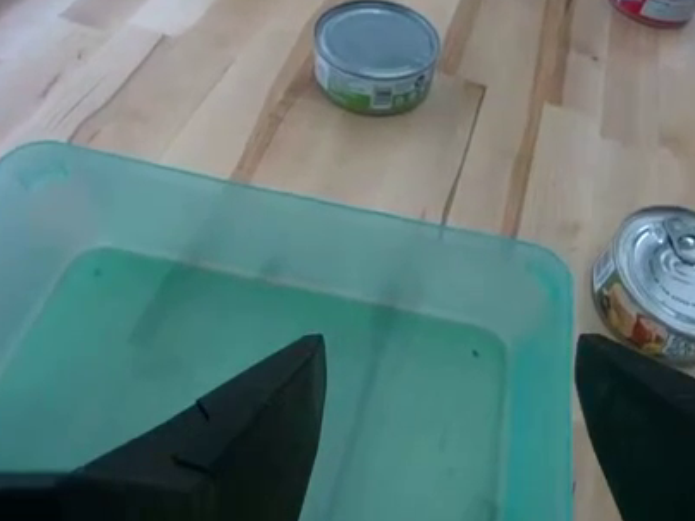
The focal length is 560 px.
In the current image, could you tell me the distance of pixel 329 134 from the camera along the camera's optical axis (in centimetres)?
36.6

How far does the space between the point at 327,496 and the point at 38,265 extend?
0.585ft

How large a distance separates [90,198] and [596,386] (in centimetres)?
25.8

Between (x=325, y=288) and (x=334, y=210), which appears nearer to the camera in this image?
(x=334, y=210)

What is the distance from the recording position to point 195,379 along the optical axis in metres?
0.272

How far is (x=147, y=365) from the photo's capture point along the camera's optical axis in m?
0.275

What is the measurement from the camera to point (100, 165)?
0.861 feet

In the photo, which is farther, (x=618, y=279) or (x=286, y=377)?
(x=618, y=279)

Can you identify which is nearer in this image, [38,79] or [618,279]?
[618,279]

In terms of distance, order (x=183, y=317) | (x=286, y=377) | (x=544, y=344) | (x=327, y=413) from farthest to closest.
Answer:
1. (x=183, y=317)
2. (x=327, y=413)
3. (x=544, y=344)
4. (x=286, y=377)

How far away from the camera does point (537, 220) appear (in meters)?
0.335

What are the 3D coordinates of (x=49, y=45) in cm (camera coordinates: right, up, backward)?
(-20.1, 14.6, -39.8)

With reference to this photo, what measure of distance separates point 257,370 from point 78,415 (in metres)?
0.208

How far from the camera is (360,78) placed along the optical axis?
1.169 ft

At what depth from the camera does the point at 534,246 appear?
241mm

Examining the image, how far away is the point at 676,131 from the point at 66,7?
0.457m

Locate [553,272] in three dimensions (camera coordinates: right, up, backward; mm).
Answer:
(91, -5, -239)

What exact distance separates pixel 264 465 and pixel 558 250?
0.289m

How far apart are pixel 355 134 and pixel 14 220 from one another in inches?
7.72

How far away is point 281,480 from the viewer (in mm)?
79

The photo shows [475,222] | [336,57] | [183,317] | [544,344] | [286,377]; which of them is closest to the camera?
[286,377]

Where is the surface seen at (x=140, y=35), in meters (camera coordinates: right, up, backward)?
(-0.146, 0.160, -0.411)

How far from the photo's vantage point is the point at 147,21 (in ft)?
1.378
